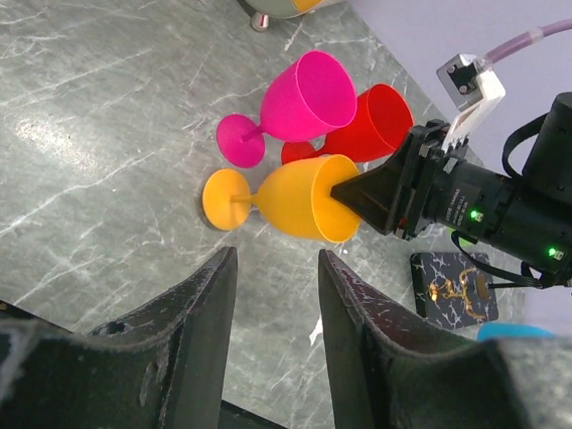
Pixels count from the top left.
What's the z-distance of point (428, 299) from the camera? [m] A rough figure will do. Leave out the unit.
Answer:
0.68
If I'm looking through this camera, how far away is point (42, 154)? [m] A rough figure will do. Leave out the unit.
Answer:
0.37
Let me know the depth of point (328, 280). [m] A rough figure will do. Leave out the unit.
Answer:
0.12
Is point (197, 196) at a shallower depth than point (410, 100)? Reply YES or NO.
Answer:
YES
